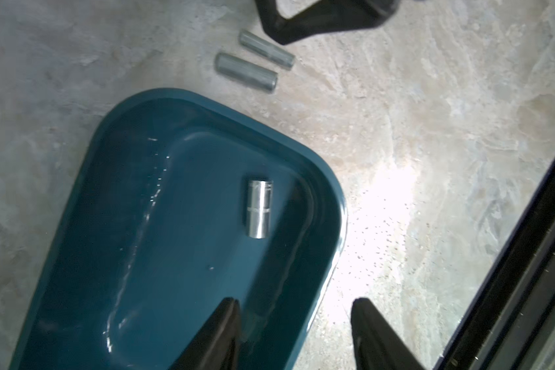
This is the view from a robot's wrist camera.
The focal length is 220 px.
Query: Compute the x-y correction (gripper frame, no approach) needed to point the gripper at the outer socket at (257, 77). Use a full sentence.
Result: The alignment correction needed for the outer socket at (257, 77) in the end effector's frame is 3.4cm left and 7.9cm up.
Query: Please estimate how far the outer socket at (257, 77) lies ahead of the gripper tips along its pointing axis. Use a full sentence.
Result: Only counting the approach direction, the outer socket at (257, 77) is forward of the fingertip plane by 14.6cm.
